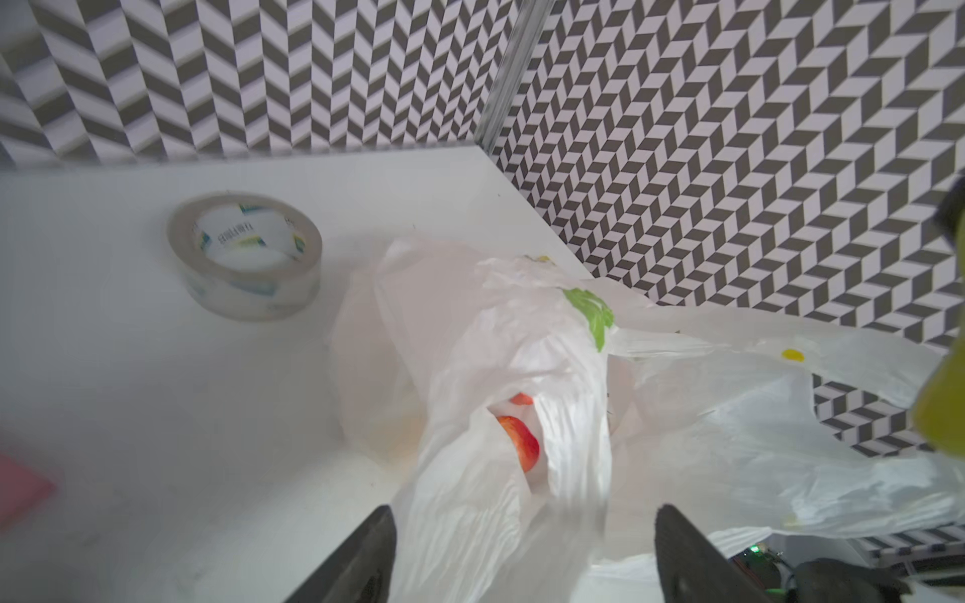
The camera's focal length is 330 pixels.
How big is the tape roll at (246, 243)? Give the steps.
True size ~ 10.8 cm
Opposite edges: (244, 193), (244, 320)
Size in pixels = 320 - 193 = 127 px
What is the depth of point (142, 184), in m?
0.319
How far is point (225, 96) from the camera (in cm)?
35.0
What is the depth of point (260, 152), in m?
0.410
